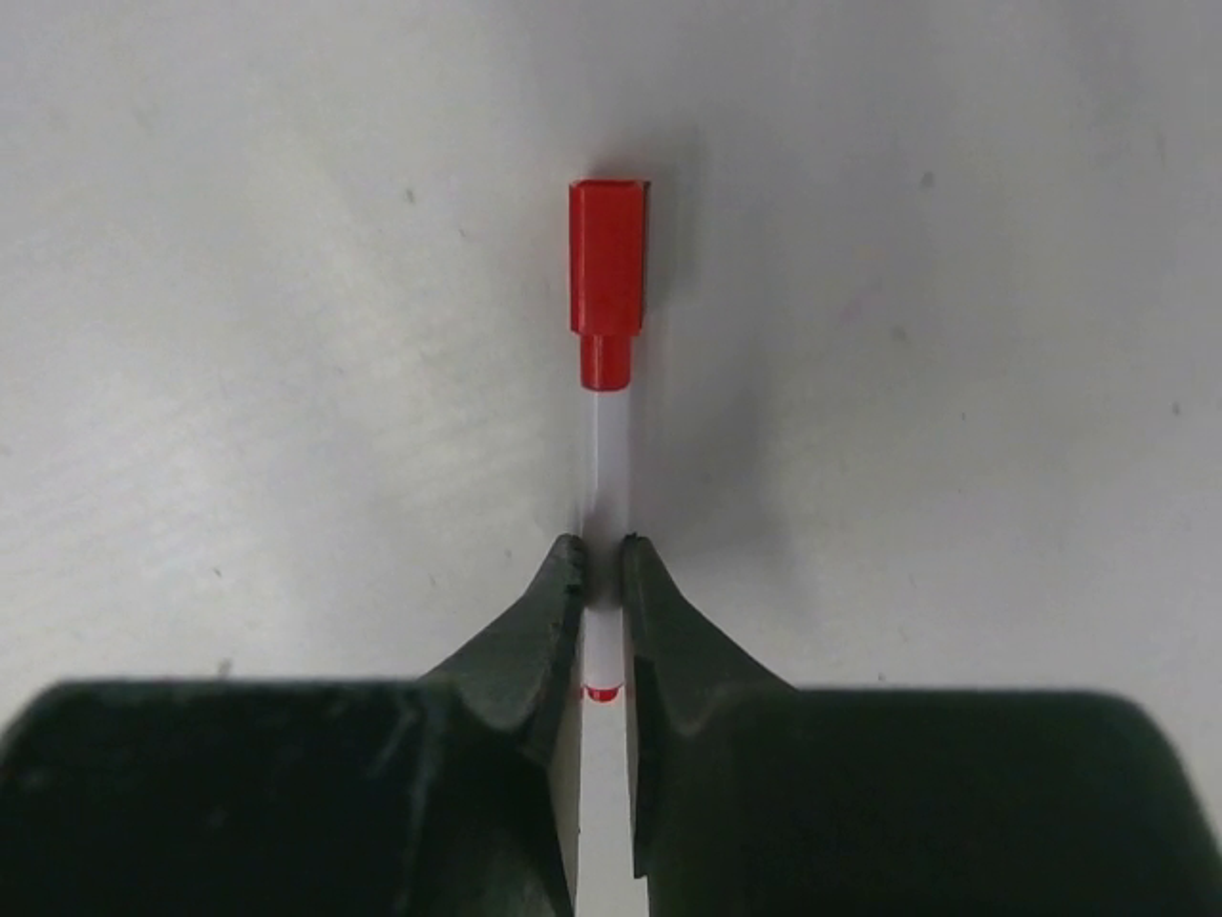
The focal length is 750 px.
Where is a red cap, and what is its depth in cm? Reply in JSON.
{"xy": [604, 205], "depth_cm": 11.4}
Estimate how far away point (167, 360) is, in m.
0.140
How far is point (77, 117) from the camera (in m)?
0.123
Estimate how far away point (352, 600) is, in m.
0.161
